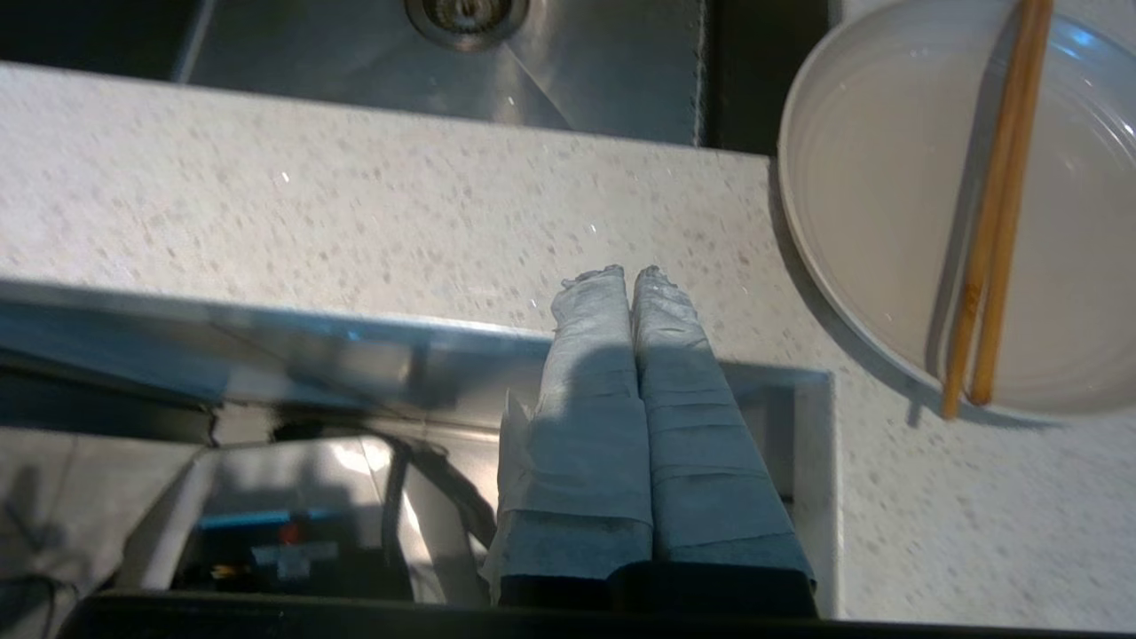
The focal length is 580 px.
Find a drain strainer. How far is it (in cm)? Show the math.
Location: (467, 25)
Edges: (414, 25), (518, 25)
Size in the image = 518 − 414 = 104 px
Actual size ≈ 9.9 cm
Distance = focal length × actual size ÷ size in the image = 580 × 9.9 ÷ 104 = 55.2 cm
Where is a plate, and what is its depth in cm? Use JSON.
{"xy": [897, 85], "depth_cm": 26.9}
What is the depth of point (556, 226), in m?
0.255
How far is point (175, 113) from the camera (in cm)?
26.0
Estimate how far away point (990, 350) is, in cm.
21.6
